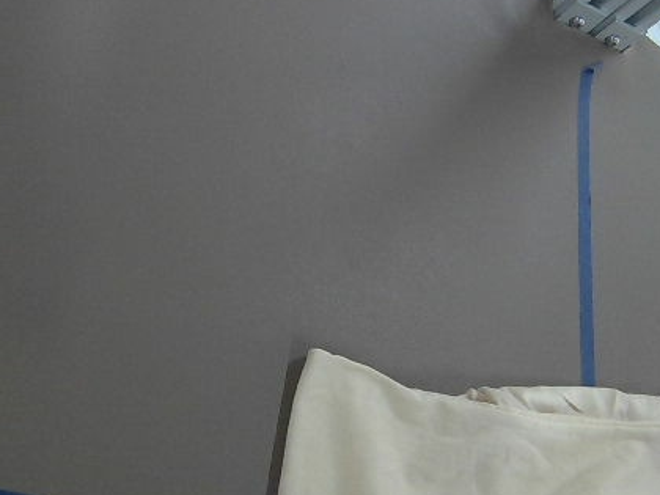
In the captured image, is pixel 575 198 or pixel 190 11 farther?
pixel 575 198

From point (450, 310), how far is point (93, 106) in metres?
0.21

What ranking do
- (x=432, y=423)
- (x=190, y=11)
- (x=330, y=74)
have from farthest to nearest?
1. (x=330, y=74)
2. (x=190, y=11)
3. (x=432, y=423)

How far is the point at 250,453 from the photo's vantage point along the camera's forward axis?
319 mm

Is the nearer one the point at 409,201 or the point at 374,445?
the point at 374,445

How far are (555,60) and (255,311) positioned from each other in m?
0.29

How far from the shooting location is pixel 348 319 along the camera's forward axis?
14.34 inches

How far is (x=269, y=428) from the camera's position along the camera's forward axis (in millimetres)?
327

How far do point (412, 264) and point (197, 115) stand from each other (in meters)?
0.14

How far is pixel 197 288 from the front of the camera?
33.4 centimetres

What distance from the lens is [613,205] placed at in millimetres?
480

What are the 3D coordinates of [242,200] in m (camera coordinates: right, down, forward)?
(-0.043, -0.023, 0.360)

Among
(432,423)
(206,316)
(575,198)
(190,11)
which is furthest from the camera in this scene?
(575,198)

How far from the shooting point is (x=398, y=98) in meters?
0.43

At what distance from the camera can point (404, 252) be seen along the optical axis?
39.3cm

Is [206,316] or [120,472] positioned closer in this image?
[120,472]

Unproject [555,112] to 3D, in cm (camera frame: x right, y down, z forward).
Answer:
(14.9, -8.9, 48.7)

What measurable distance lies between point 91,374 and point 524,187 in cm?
27.8

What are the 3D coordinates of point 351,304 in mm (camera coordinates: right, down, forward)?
(11, 28, 368)

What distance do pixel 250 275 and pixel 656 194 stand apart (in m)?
0.31

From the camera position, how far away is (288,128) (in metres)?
0.39

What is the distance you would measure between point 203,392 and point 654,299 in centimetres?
29.8

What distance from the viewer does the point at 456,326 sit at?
0.39m
